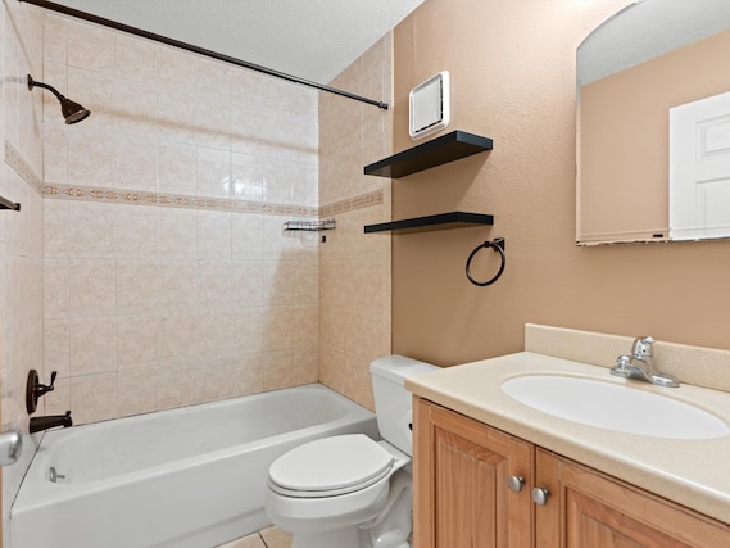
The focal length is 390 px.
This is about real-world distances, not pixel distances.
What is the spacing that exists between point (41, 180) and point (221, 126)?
95 centimetres

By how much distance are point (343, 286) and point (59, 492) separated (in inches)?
62.3

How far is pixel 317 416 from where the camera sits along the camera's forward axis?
2488 millimetres

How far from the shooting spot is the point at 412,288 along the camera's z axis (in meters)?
1.87

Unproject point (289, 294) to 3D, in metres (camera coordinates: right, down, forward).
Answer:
(-0.51, 0.14, 2.60)

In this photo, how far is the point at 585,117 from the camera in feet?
3.86

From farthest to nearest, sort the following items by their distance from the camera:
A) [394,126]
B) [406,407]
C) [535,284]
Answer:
[394,126] → [406,407] → [535,284]

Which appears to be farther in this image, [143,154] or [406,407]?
[143,154]

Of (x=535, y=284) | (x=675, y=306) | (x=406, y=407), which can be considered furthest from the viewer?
(x=406, y=407)

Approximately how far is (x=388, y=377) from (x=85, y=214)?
1.74 metres

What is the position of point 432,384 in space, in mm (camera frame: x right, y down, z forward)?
(167, 271, 945)

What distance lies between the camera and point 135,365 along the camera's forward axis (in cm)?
212

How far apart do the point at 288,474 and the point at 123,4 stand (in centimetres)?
218

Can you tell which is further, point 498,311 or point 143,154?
point 143,154

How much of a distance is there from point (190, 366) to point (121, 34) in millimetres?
1850

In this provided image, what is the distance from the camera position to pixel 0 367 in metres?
1.15

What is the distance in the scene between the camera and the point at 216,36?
2.04 metres

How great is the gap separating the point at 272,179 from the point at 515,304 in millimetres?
1771

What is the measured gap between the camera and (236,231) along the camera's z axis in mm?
2400

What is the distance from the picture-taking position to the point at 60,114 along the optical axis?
75.2 inches

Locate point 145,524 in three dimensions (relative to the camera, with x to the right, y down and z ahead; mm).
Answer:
(-848, 968, 1493)

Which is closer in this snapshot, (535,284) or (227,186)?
(535,284)

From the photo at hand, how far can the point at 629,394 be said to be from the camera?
0.94m
